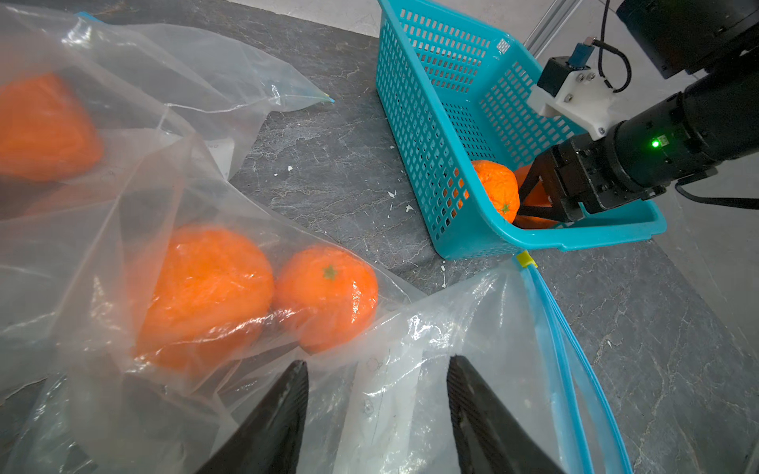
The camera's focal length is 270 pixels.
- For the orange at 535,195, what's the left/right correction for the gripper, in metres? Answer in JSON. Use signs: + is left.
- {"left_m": -0.160}
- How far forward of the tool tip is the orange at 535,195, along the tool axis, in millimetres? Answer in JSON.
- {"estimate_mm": 193}
